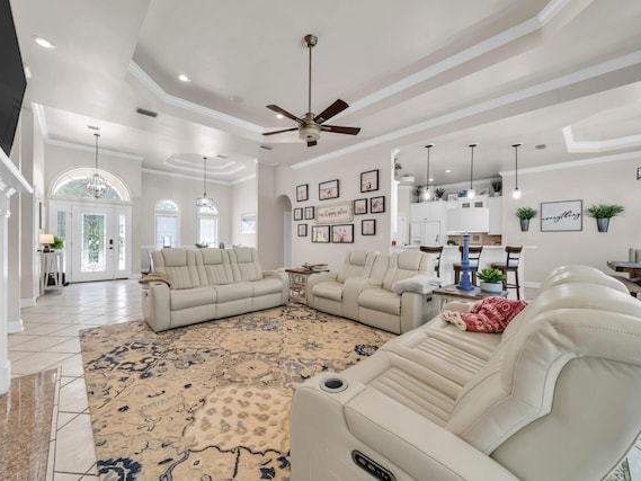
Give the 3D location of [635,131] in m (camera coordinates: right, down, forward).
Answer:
(5.24, -1.82, 4.95)

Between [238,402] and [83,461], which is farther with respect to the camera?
[238,402]

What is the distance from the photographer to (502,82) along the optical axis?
3.22 metres

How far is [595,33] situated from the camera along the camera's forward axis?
246 centimetres

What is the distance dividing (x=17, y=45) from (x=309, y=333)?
133 inches

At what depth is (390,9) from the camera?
2448 mm

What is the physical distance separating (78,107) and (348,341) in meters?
4.56

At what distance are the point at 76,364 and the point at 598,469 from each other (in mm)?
3324

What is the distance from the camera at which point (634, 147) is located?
5.29 m

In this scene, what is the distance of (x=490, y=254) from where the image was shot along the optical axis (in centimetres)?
548

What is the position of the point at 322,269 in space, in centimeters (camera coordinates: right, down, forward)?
(3, 52, 507)

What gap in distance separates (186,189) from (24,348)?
6.76 m

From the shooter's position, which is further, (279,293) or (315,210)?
(315,210)

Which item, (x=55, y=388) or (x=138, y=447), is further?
(x=55, y=388)

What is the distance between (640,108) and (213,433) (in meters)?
6.31

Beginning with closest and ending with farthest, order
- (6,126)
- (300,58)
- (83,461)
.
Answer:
1. (83,461)
2. (6,126)
3. (300,58)

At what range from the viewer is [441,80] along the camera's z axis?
3.28 metres

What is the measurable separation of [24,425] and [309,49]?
3731mm

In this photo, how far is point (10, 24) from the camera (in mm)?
1663

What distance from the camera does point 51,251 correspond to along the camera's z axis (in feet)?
17.4

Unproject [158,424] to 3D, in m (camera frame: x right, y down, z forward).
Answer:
(-0.99, 1.12, 1.69)

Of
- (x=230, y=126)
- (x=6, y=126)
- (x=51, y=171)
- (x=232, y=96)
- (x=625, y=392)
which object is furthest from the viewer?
(x=51, y=171)

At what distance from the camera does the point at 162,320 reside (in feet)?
10.5
